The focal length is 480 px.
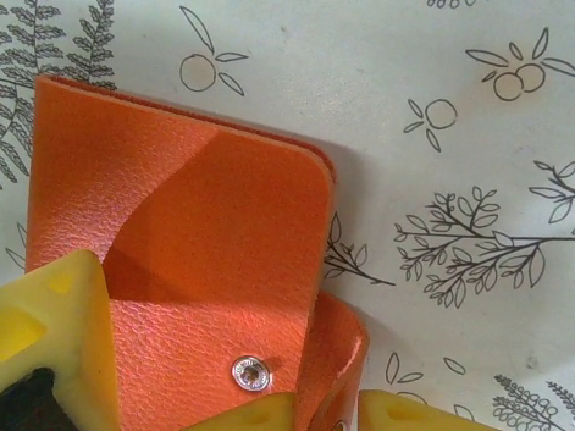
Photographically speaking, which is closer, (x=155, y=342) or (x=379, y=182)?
(x=379, y=182)

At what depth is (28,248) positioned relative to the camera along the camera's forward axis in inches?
4.84

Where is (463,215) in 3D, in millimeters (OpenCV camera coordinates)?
(35, 0, 92)

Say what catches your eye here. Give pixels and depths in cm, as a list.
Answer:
- card holder (186, 247): 10.8 cm

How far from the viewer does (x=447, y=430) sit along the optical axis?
70mm

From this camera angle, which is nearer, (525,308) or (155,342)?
(525,308)

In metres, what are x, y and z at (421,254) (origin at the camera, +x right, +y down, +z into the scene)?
(0.028, 0.008, 0.096)

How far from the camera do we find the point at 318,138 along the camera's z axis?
9.9cm

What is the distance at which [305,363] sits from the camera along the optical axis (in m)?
0.11

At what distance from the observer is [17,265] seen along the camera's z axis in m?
0.14

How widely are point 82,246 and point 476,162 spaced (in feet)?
0.30

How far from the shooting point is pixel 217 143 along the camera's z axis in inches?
3.96

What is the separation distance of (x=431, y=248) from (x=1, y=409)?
77 millimetres

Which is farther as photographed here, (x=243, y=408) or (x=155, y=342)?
(x=155, y=342)

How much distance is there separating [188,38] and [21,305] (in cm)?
6.3

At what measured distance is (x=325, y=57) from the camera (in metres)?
0.10

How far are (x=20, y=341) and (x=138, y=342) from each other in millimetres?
33

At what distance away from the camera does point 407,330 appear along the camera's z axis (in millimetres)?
101
